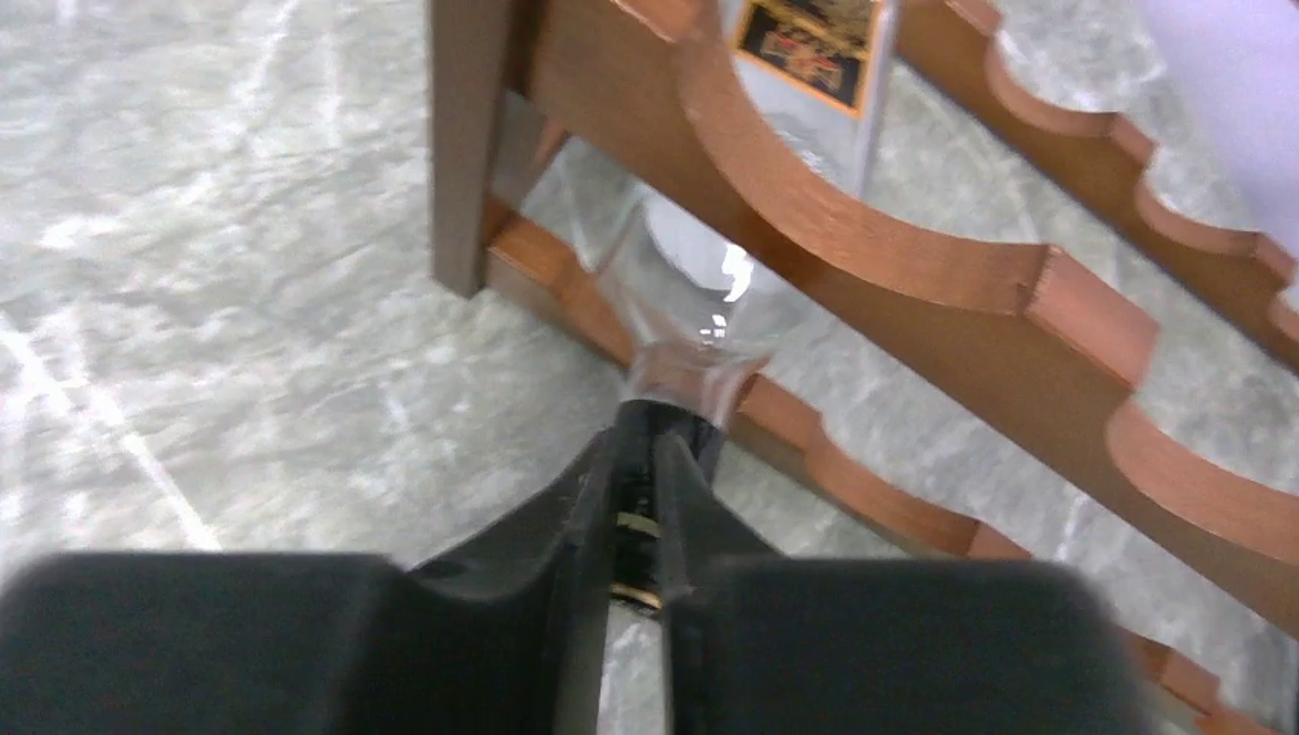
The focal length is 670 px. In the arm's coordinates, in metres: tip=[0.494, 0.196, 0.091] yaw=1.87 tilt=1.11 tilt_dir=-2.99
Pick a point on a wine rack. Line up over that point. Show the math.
Wine rack: at (919, 293)
Where the gripper would land: (574, 470)
Gap right in the picture ≈ 0.040 m
Gap up in the picture ≈ 0.024 m
Picture right, in the arm's axes = (cos(yaw), sin(yaw)) = (cos(1.87), sin(1.87)) = (-0.295, 0.956)
Picture up, in the arm's axes = (-sin(yaw), cos(yaw)) = (-0.956, -0.295)
Move = gap right * picture right + gap up * picture up = 0.040 * (-0.295, 0.956) + 0.024 * (-0.956, -0.295) = (-0.035, 0.031) m
New position = tip + move = (0.494, 0.196) + (-0.035, 0.031) = (0.459, 0.227) m
Length of the move = sqrt((-0.035)^2 + 0.031^2) = 0.047 m
Lined up before the move (within 0.02 m)? 0.047 >= 0.02, so no
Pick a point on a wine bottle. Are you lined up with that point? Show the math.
Wine bottle: at (690, 261)
Where the gripper would land: (574, 470)
Gap right in the picture ≈ 0.015 m
Gap up in the picture ≈ 0.049 m
Picture right, in the arm's axes = (cos(yaw), sin(yaw)) = (cos(1.87), sin(1.87)) = (-0.295, 0.956)
Picture up, in the arm's axes = (-sin(yaw), cos(yaw)) = (-0.956, -0.295)
Move = gap right * picture right + gap up * picture up = 0.015 * (-0.295, 0.956) + 0.049 * (-0.956, -0.295) = (-0.051, 0.000) m
New position = tip + move = (0.494, 0.196) + (-0.051, 0.000) = (0.443, 0.196) m
Length of the move = sqrt((-0.051)^2 + 0.000^2) = 0.051 m
Lined up (within 0.02 m)? 0.051 >= 0.02, so no
